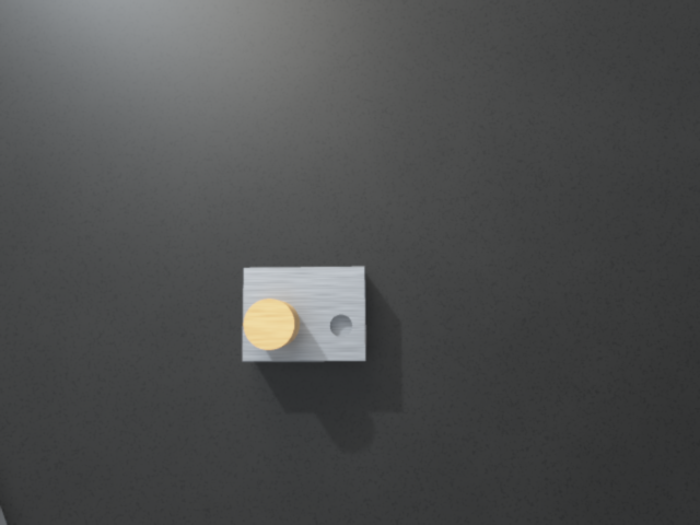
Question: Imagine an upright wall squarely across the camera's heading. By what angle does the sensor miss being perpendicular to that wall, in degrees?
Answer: 6

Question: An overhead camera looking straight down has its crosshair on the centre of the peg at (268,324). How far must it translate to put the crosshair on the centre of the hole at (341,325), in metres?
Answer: 0.041

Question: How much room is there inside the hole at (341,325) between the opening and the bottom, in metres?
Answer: 0.007

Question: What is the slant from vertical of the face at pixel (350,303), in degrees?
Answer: 90

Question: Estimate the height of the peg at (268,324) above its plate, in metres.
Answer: 0.029

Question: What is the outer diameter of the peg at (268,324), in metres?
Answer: 0.030

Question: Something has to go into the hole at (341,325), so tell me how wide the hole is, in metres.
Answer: 0.014

